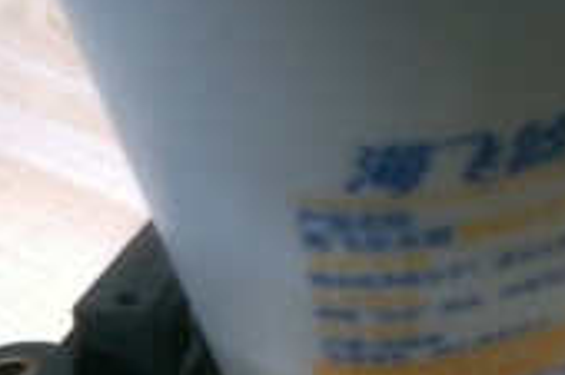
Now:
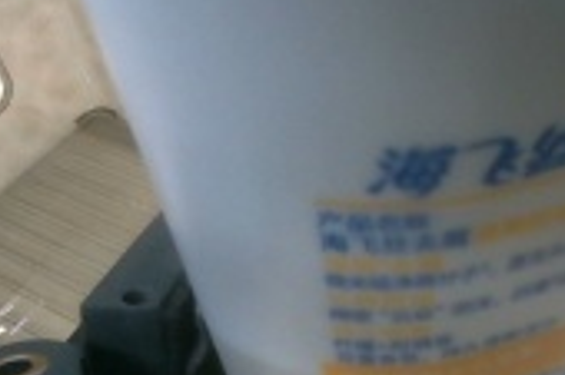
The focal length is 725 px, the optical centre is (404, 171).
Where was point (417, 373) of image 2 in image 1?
moved
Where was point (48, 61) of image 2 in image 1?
out of view
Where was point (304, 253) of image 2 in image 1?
moved
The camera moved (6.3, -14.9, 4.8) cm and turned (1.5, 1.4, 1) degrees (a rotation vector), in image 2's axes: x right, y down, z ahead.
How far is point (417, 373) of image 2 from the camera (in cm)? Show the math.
Same point in image 1: it moved, so can't triangulate
Depth ≈ 5.9 cm
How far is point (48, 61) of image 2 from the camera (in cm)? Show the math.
Same point in image 1: out of view, so can't triangulate
Depth ≈ 29.1 cm
